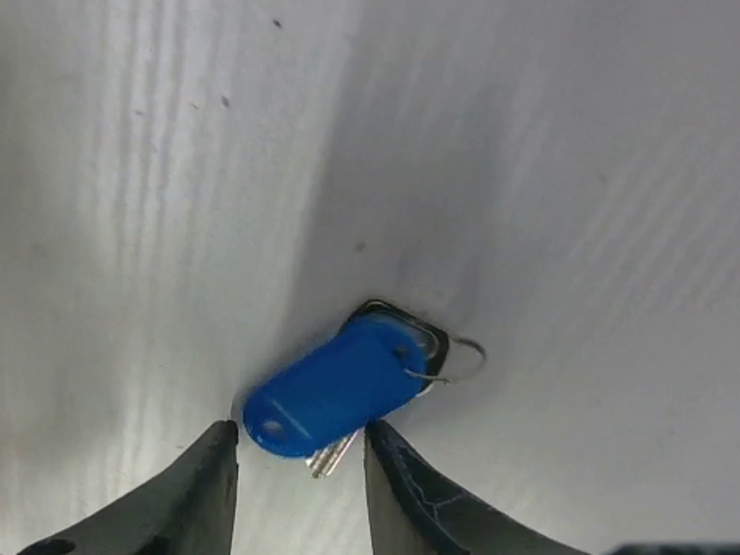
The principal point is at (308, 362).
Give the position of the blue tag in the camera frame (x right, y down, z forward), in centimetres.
(0.9, 0.4, 13.3)
